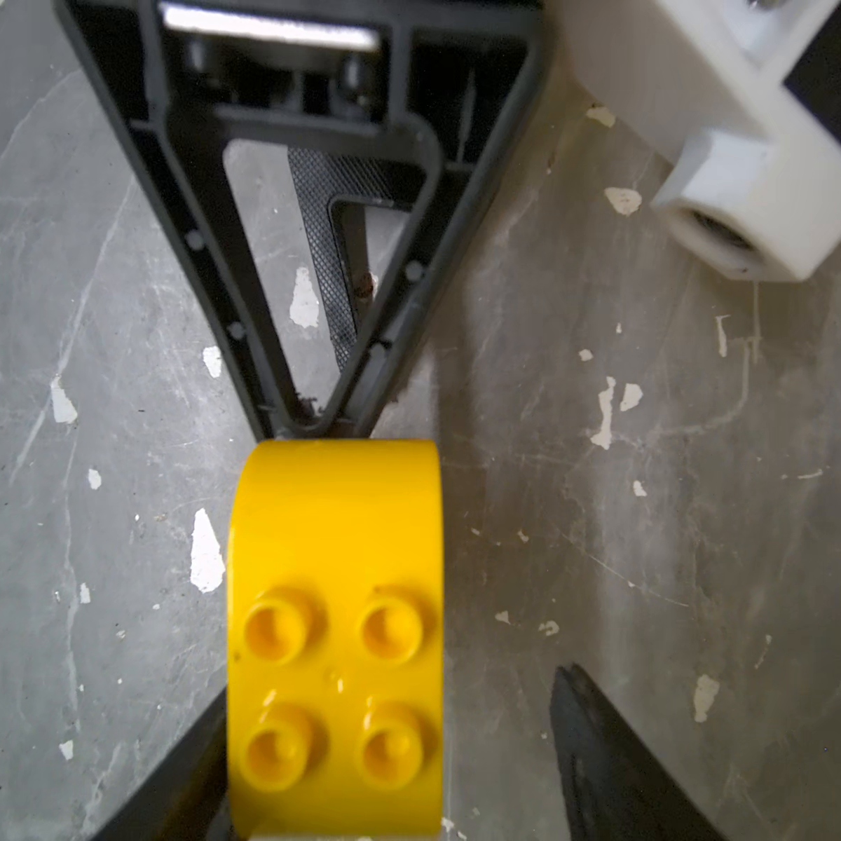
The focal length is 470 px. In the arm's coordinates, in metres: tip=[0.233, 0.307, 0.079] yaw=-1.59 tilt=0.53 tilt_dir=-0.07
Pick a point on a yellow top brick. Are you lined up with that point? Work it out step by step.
Yellow top brick: pixel (332, 546)
Where the gripper would land: (402, 692)
Error right in the image ≈ -0.012 m
Error up in the image ≈ 0.032 m
Image right, in the arm's axes = (cos(yaw), sin(yaw)) = (cos(-1.59), sin(-1.59)) = (-0.019, -1.000)
Image up, in the arm's axes = (-sin(yaw), cos(yaw)) = (1.000, -0.019)
Move = error right × image right + error up × image up = -0.012 × (-0.019, -1.000) + 0.032 × (1.000, -0.019) = (0.032, 0.011) m
New position = tip + move = (0.233, 0.307) + (0.032, 0.011) = (0.265, 0.318) m
Distance to move = √(0.032² + 0.011²) = 0.034 m
Lined up (within 0.02 m)? 0.034 ≥ 0.02, so no
